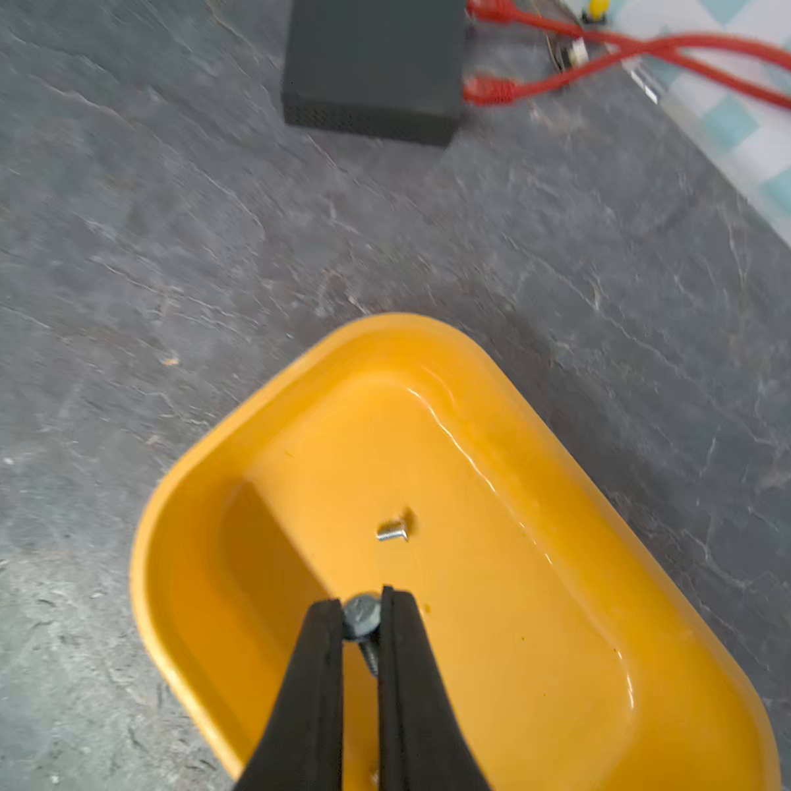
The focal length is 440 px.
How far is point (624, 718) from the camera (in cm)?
22.3
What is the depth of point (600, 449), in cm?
25.1
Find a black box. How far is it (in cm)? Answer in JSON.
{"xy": [375, 56], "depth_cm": 24.9}
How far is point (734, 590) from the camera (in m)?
0.245
